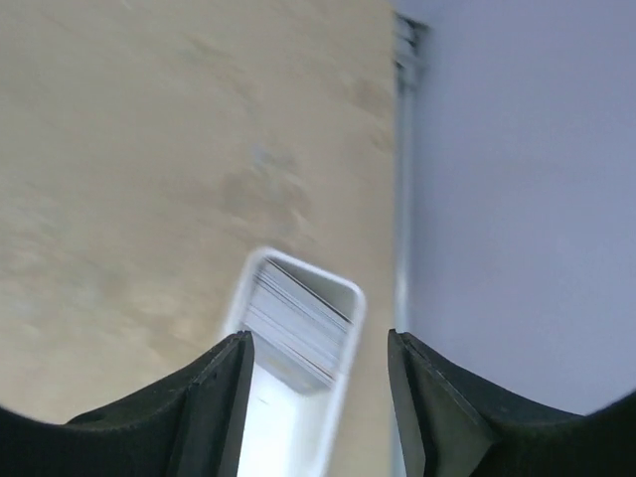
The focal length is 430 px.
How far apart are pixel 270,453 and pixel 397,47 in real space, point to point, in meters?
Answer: 0.479 m
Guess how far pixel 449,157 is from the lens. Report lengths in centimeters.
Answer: 48.4 cm
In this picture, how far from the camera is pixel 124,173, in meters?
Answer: 0.352 m
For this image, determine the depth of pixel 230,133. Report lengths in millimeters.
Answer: 400 mm
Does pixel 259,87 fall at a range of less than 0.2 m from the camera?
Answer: No
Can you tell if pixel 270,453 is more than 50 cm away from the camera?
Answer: No
